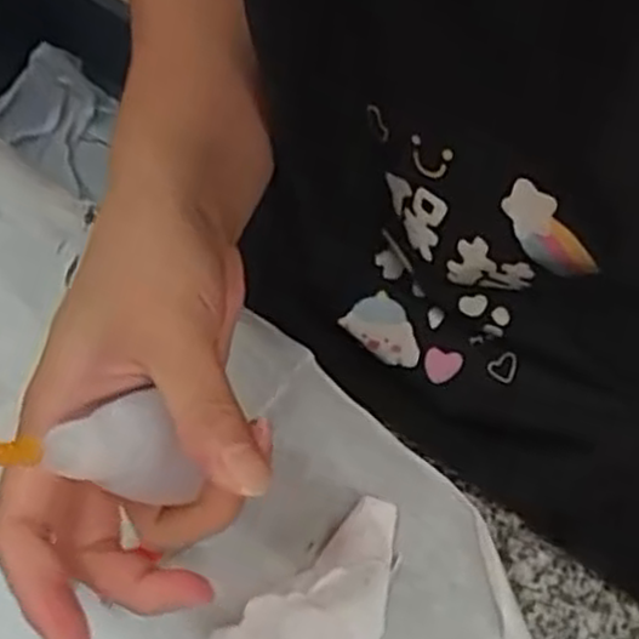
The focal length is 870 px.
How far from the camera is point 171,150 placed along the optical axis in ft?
0.962

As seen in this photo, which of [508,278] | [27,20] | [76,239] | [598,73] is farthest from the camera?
[27,20]

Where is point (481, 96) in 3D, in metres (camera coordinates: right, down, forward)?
(0.054, -0.072, 0.292)

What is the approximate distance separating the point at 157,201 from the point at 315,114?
0.087 meters

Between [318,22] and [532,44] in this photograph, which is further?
[318,22]

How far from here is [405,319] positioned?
39.2 centimetres

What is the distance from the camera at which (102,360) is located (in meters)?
0.247

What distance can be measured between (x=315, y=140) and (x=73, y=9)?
3.130 feet

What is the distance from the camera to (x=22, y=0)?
115.1 cm

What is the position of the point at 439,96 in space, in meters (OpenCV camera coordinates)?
(0.042, -0.074, 0.304)

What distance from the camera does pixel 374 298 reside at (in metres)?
0.392

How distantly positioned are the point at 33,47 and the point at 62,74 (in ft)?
0.132

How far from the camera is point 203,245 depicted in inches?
10.44

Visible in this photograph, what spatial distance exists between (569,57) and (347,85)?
0.087 metres

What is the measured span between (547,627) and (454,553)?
0.042 m

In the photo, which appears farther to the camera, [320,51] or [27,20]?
[27,20]

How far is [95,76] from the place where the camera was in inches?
47.01

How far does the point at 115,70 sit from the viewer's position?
121.8 cm

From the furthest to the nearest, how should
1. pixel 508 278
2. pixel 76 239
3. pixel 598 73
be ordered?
pixel 76 239, pixel 508 278, pixel 598 73

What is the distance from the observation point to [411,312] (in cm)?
39.2

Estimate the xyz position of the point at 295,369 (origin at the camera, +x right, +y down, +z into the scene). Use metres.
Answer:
(-0.008, 0.019, 0.336)

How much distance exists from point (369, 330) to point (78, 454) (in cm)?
19.0

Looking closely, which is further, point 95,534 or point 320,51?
point 320,51
